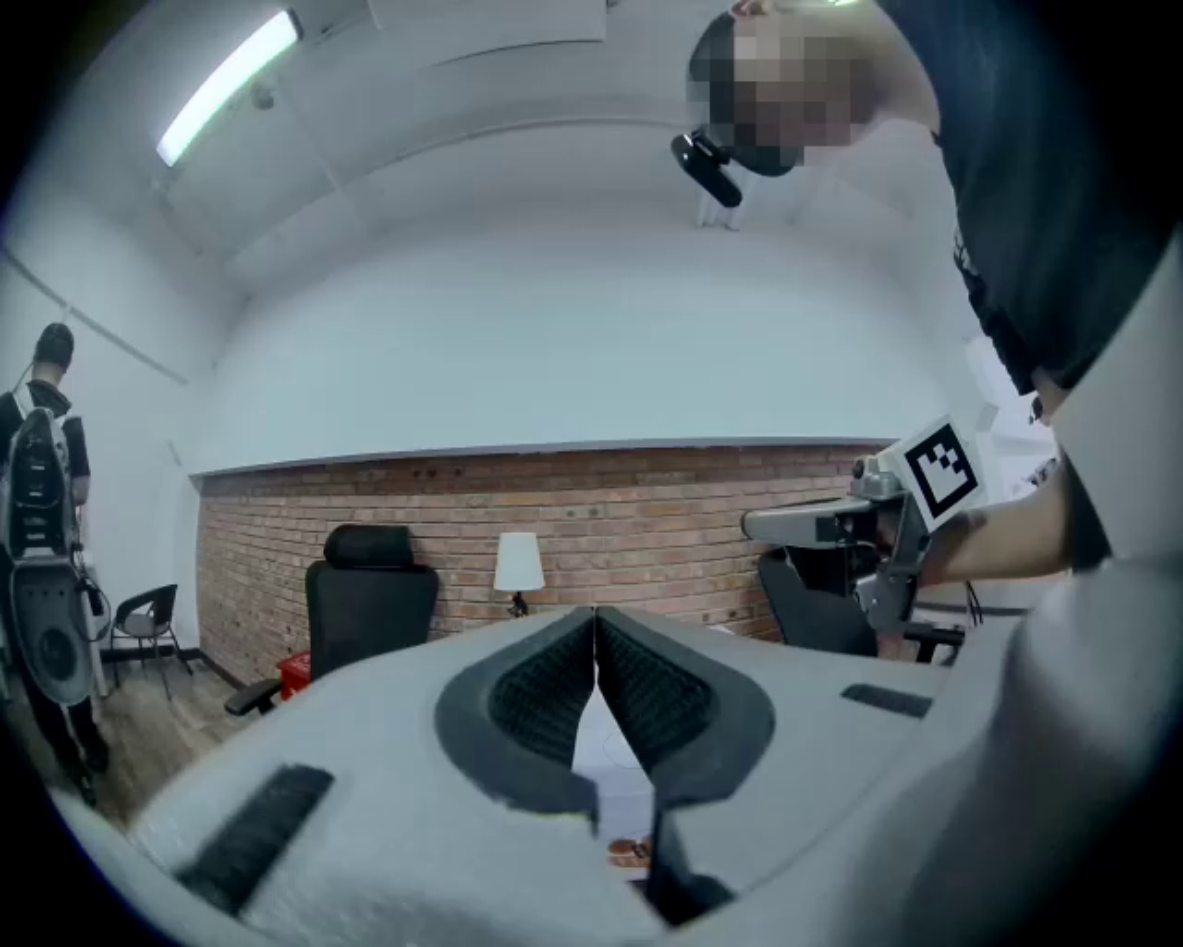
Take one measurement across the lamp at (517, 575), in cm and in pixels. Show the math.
True size ≈ 14.1 cm
Endpoints: (496, 575), (542, 575)
Apparent size = 542 - 496 = 46 px
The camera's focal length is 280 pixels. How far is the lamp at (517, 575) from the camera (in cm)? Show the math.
Distance from the camera = focal length × true size / apparent size = 280 × 14.1 / 46 = 85.8 cm
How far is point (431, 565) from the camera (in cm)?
96.8
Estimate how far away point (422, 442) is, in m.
0.946
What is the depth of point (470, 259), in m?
1.193
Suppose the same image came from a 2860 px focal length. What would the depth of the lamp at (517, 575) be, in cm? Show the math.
Distance from the camera = focal length × true size / apparent size = 2860 × 14.1 / 46 = 876.7 cm
